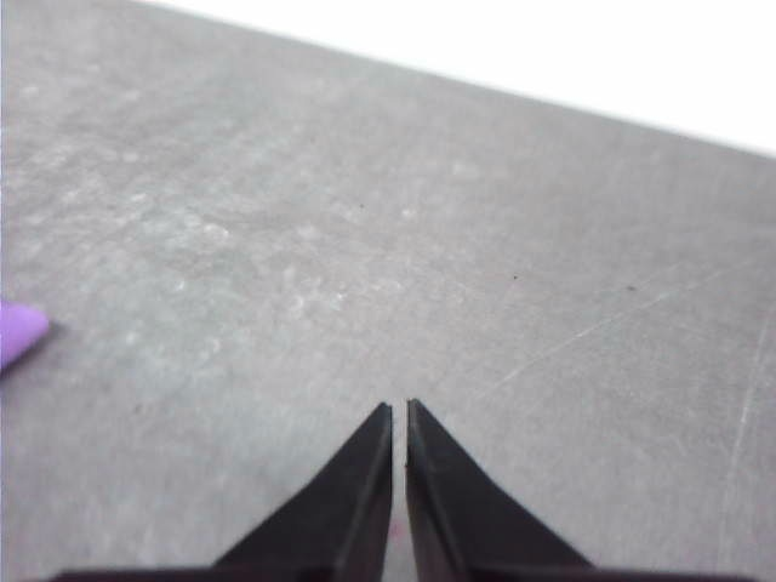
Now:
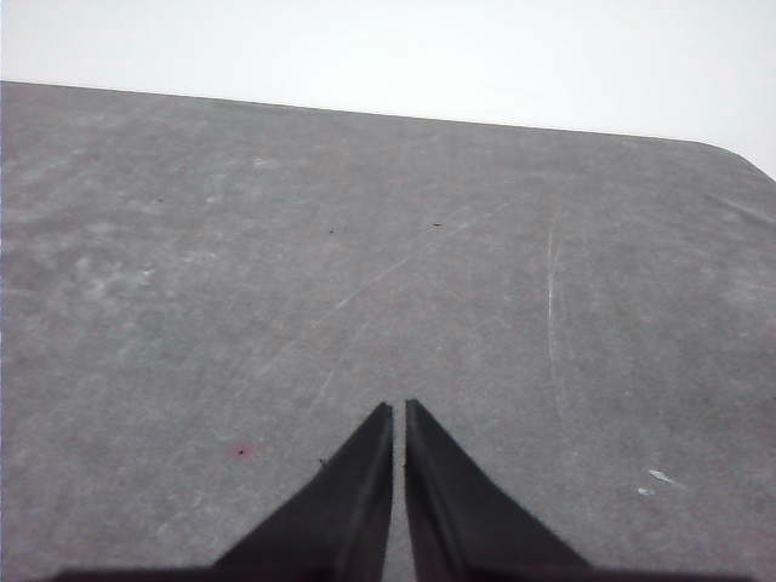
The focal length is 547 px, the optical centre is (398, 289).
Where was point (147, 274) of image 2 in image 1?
[340, 298]
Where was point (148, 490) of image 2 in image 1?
hidden
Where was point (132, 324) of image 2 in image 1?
[322, 355]
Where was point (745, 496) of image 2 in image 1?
out of view
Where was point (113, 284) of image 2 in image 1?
[311, 304]
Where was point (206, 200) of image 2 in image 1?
[402, 213]
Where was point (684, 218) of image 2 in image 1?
out of view
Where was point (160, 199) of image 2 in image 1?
[362, 204]
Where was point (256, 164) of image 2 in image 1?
[455, 169]
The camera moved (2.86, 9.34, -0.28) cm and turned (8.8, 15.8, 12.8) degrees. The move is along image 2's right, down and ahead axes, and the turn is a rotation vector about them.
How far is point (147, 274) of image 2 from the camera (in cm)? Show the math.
Match in image 1: (340, 298)
Lens distortion: small
Corrected for the turn = (340, 298) rotated by (-8.8, -15.8, -12.8) degrees = (191, 418)
Shift in y = 418 - 274 = 144 px
Pixels from centre = 418 - 289 = 129 px
Depth = (focal length * move down - pixels from centre * move ahead) / shift = (547 * 9.34 - 129 * (-0.28)) / 144 = (5108.98 - (-36.12)) / 144 = 5145.1 / 144 = 35.7 cm
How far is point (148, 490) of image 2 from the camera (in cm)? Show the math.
Match in image 1: hidden, so can't triangulate
Depth ≈ 23.0 cm
